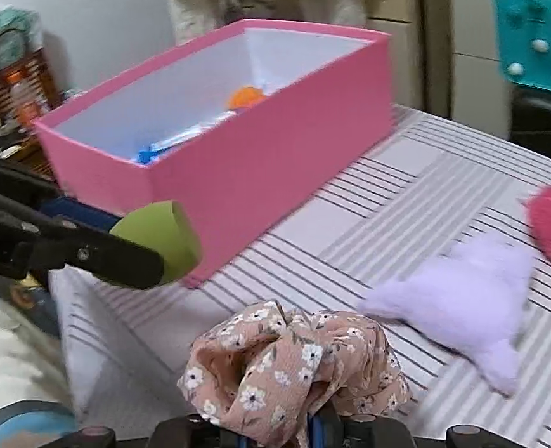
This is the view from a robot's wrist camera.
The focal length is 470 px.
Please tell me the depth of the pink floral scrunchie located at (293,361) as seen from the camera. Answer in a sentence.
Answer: The distance between the lens and the pink floral scrunchie located at (293,361) is 11.2cm.
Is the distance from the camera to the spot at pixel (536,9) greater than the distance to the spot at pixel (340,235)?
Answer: Yes
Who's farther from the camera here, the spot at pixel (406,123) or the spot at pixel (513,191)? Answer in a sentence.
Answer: Comparing how far the spot at pixel (406,123) and the spot at pixel (513,191) are from the camera, the farther is the spot at pixel (406,123).
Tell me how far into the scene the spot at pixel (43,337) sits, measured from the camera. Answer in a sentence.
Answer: The range from the camera to the spot at pixel (43,337) is 81.3cm.
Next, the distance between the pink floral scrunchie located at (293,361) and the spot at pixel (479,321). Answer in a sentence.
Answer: The segment joining the pink floral scrunchie located at (293,361) and the spot at pixel (479,321) has a length of 17.5cm.
